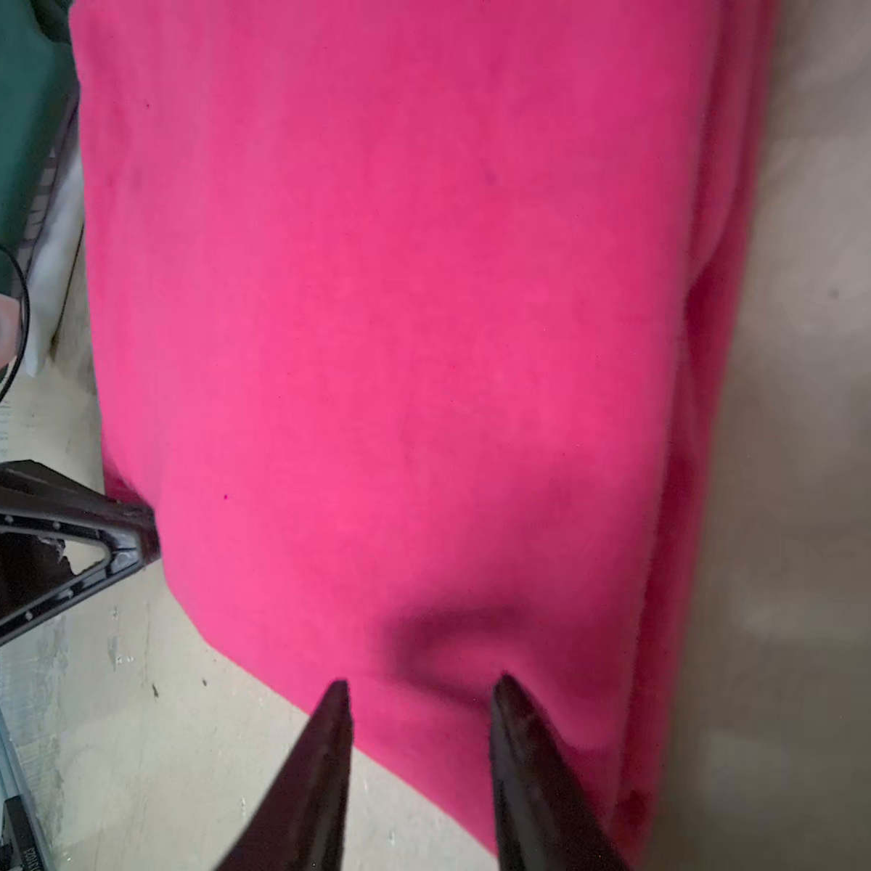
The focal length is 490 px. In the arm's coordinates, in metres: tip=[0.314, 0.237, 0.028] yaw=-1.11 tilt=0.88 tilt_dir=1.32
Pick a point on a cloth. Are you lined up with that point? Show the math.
Cloth: pixel (415, 210)
Going straight down, the gripper lands at: (444, 696)
Offset right in the picture: about 0.010 m (measured in the arm's xy plane; from this camera angle, the point appears left of the landing spot)
Offset up in the picture: about 0.085 m
Picture right, in the arm's axes = (cos(yaw), sin(yaw)) = (cos(-1.11), sin(-1.11)) = (0.445, -0.896)
Picture up, in the arm's axes = (-sin(yaw), cos(yaw)) = (0.896, 0.445)
Move = offset right * picture right + offset up * picture up = 0.010 * (0.445, -0.896) + 0.085 * (0.896, 0.445) = (0.081, 0.029) m
Goal = tip + move = (0.314, 0.237) + (0.081, 0.029) = (0.395, 0.266) m
Length of the move = sqrt(0.081^2 + 0.029^2) = 0.086 m
Lined up (within 0.02 m)? 0.086 >= 0.02, so no
